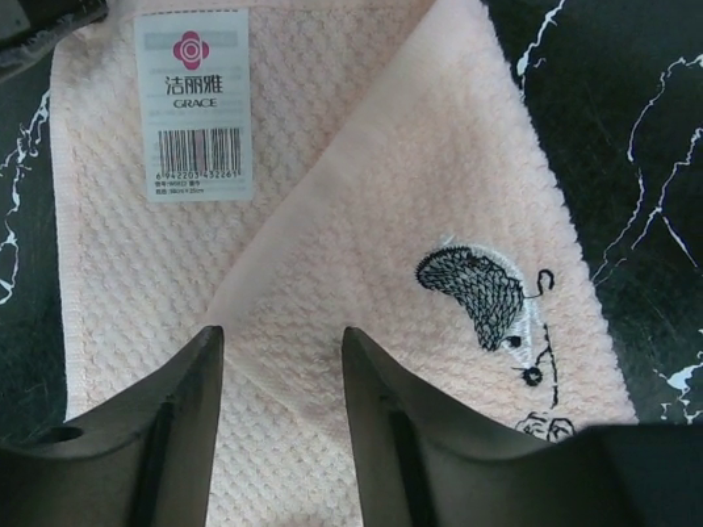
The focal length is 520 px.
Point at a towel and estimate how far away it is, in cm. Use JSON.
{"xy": [404, 218], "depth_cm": 15.2}
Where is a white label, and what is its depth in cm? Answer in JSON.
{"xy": [193, 67], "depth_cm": 15.0}
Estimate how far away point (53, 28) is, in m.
0.114
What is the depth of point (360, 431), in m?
0.111
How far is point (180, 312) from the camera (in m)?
0.165
